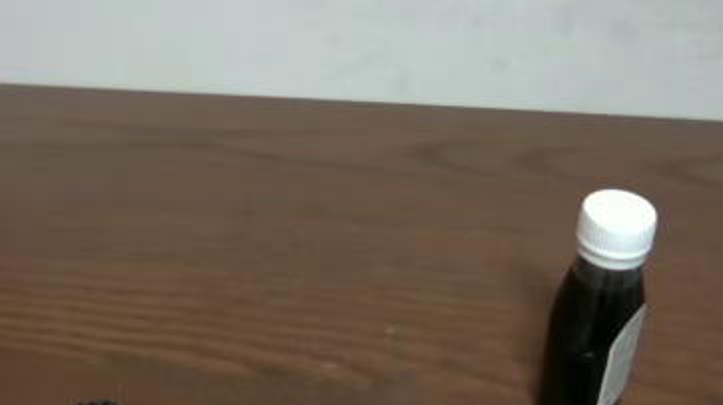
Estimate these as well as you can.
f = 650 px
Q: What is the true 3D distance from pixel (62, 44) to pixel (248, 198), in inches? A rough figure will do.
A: 12 in
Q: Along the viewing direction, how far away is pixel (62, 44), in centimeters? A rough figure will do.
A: 64 cm
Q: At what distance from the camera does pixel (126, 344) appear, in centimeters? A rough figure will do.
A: 36 cm
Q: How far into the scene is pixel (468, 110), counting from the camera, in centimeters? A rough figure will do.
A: 60 cm
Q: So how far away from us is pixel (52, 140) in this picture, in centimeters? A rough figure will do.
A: 58 cm
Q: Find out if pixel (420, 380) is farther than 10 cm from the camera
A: Yes
